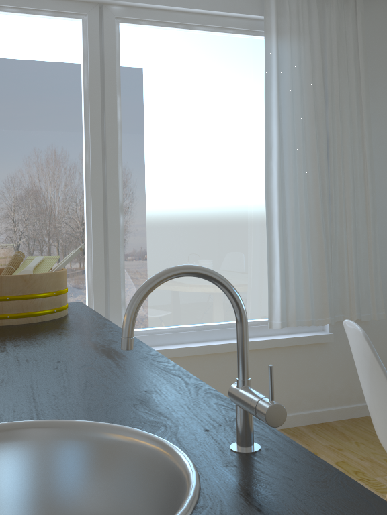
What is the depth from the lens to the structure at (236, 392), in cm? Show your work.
Edge pixels: (140, 285), (285, 419)
Physical size parallel to the image plane: about 21.3 cm
Apparent size = sqrt((285 - 140)^2 + (419 - 285)^2) = 197 px
Focal length: about 590 px
Distance = focal length * physical size / apparent size = 590 * 21.3 / 197 = 63.8 cm
